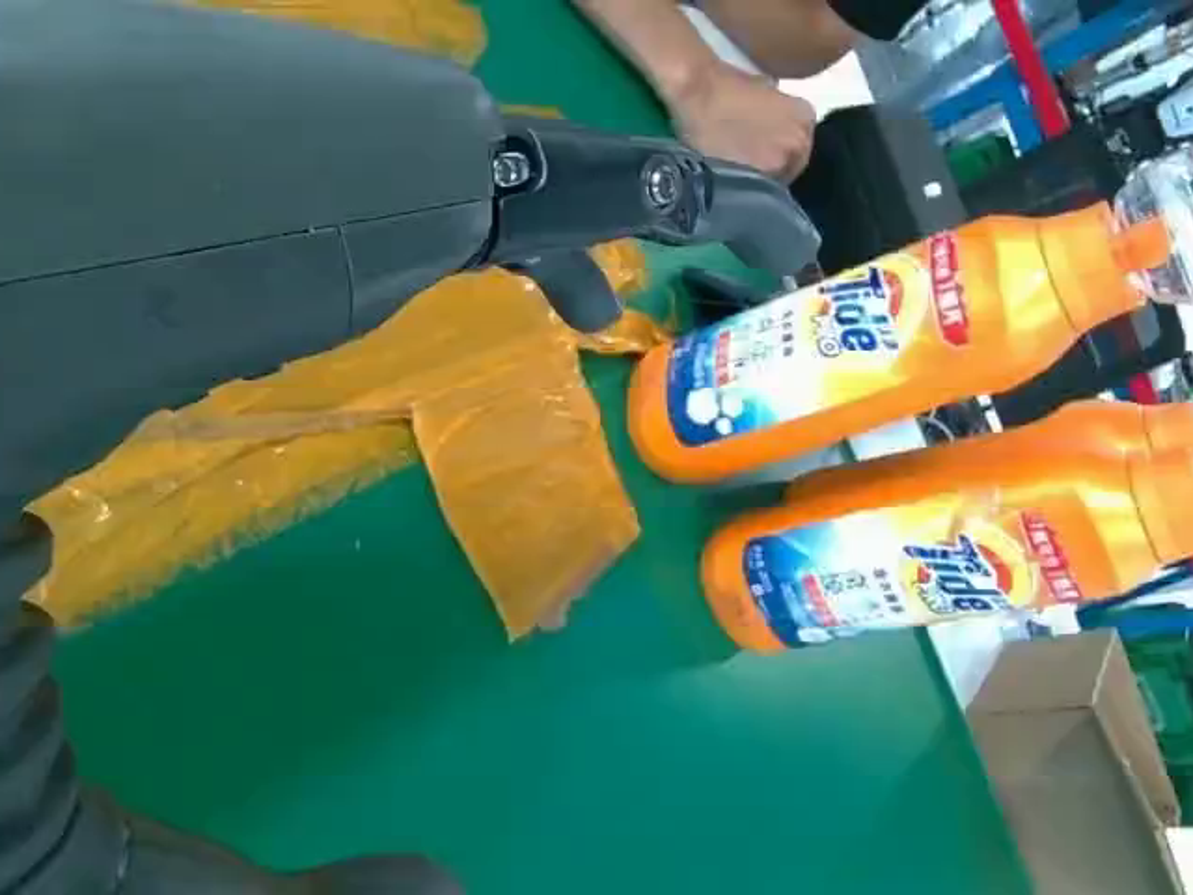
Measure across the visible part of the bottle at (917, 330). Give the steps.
Actual span ≈ 8.1 cm
Edges: (889, 256), (945, 402)
Span in pixels = √((945 − 889)² + (402 − 256)²) = 156 px
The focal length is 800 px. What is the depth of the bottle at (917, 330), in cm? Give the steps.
Depth = focal length × actual span ÷ span in pixels = 800 × 8.1 ÷ 156 = 41.5 cm
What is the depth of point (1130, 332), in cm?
133.7
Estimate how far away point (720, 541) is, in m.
0.494
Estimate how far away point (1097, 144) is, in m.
1.367
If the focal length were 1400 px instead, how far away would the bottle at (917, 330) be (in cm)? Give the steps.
Depth = focal length × actual span ÷ span in pixels = 1400 × 8.1 ÷ 156 = 72.7 cm
